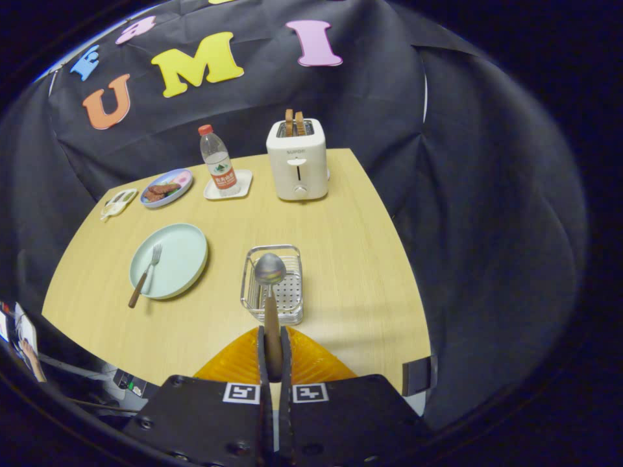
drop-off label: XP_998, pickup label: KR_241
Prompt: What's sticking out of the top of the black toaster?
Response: Bread slices, but the toaster is white.

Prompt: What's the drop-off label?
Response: The drop-off label is XP_998.

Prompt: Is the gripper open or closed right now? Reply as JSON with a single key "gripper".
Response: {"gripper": "closed"}

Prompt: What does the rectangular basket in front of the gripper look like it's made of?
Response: Metal, probably stainless steel.

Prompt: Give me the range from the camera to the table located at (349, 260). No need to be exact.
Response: 38 cm.

